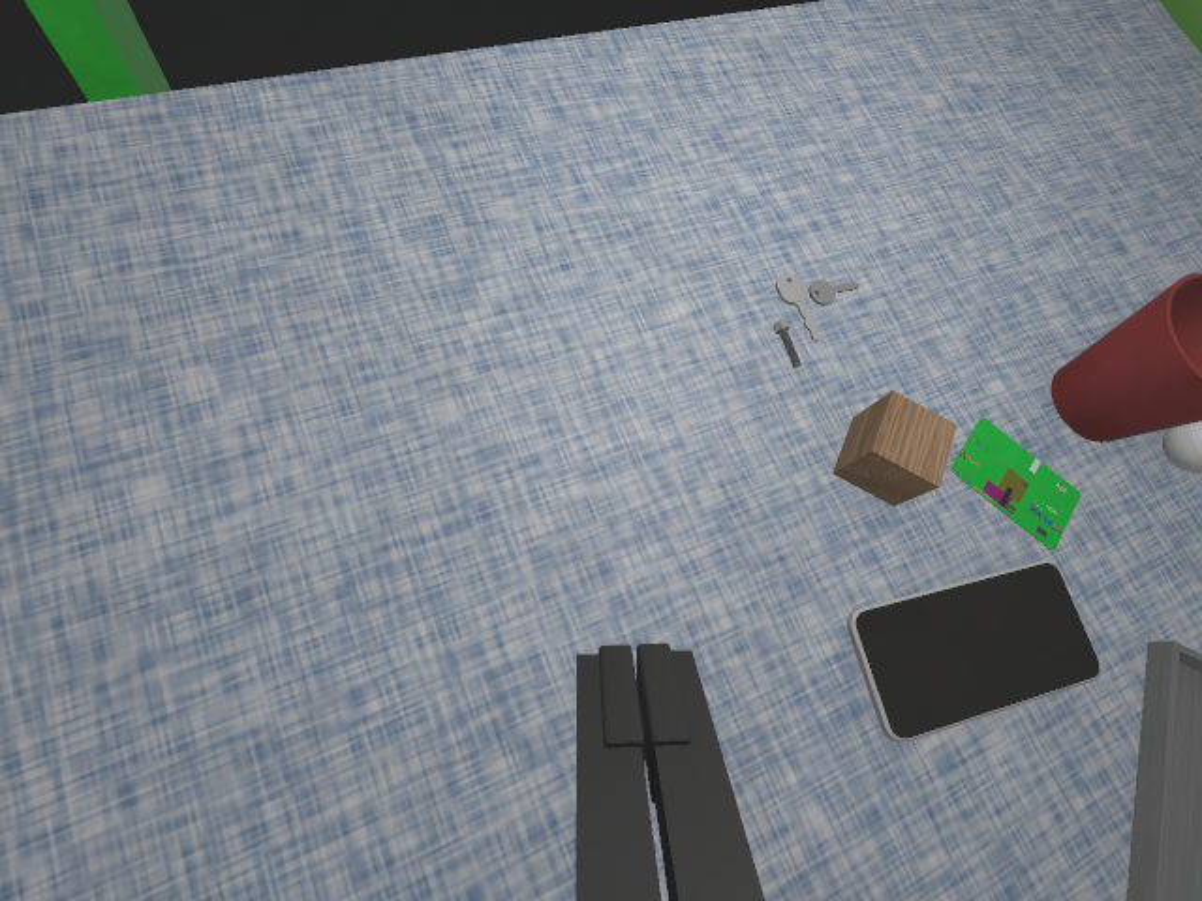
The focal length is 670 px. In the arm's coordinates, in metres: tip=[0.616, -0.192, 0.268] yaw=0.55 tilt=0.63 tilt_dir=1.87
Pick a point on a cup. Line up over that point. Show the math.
Cup: at (1139, 370)
Where the gripper would land if lowered vertically: (539, 679)
Offset right in the picture ≈ 0.367 m
Offset up in the picture ≈ 0.170 m
Picture right, in the arm's axes = (cos(yaw), sin(yaw)) = (cos(0.55), sin(0.55)) = (0.853, 0.523)
Picture up, in the arm's axes = (-sin(yaw), cos(yaw)) = (-0.523, 0.853)
Move = offset right * picture right + offset up * picture up = 0.367 * (0.853, 0.523) + 0.170 * (-0.523, 0.853) = (0.224, 0.337) m
Target = tip + move = (0.616, -0.192) + (0.224, 0.337) = (0.840, 0.145) m
Length of the move = sqrt(0.224^2 + 0.337^2) = 0.405 m
Lined up to begin with (within 0.02 m)? 0.405 >= 0.02, so no
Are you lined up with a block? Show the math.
Block: at (896, 449)
Where the gripper would land if lowered vertically: (539, 679)
Offset right in the picture ≈ 0.206 m
Offset up in the picture ≈ 0.122 m
Picture right, in the arm's axes = (cos(yaw), sin(yaw)) = (cos(0.55), sin(0.55)) = (0.853, 0.523)
Picture up, in the arm's axes = (-sin(yaw), cos(yaw)) = (-0.523, 0.853)
Move = offset right * picture right + offset up * picture up = 0.206 * (0.853, 0.523) + 0.122 * (-0.523, 0.853) = (0.112, 0.212) m
Target = tip + move = (0.616, -0.192) + (0.112, 0.212) = (0.728, 0.020) m
Length of the move = sqrt(0.112^2 + 0.212^2) = 0.240 m
Lined up (within 0.02 m)? 0.240 >= 0.02, so no
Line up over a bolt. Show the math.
Bolt: at (787, 342)
Where the gripper would land if lowered vertically: (539, 679)
Offset right in the picture ≈ 0.168 m
Offset up in the picture ≈ 0.210 m
Picture right, in the arm's axes = (cos(yaw), sin(yaw)) = (cos(0.55), sin(0.55)) = (0.853, 0.523)
Picture up, in the arm's axes = (-sin(yaw), cos(yaw)) = (-0.523, 0.853)
Move = offset right * picture right + offset up * picture up = 0.168 * (0.853, 0.523) + 0.210 * (-0.523, 0.853) = (0.033, 0.267) m
Target = tip + move = (0.616, -0.192) + (0.033, 0.267) = (0.649, 0.075) m
Length of the move = sqrt(0.033^2 + 0.267^2) = 0.269 m
Lined up to begin with (within 0.02 m)? 0.269 >= 0.02, so no
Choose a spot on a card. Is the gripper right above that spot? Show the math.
Card: at (1017, 483)
Where the gripper would land if lowered vertically: (539, 679)
Offset right in the picture ≈ 0.327 m
Offset up in the picture ≈ 0.116 m
Picture right, in the arm's axes = (cos(yaw), sin(yaw)) = (cos(0.55), sin(0.55)) = (0.853, 0.523)
Picture up, in the arm's axes = (-sin(yaw), cos(yaw)) = (-0.523, 0.853)
Move = offset right * picture right + offset up * picture up = 0.327 * (0.853, 0.523) + 0.116 * (-0.523, 0.853) = (0.218, 0.270) m
Target = tip + move = (0.616, -0.192) + (0.218, 0.270) = (0.834, 0.078) m
Length of the move = sqrt(0.218^2 + 0.270^2) = 0.347 m
Lined up (within 0.02 m)? 0.347 >= 0.02, so no
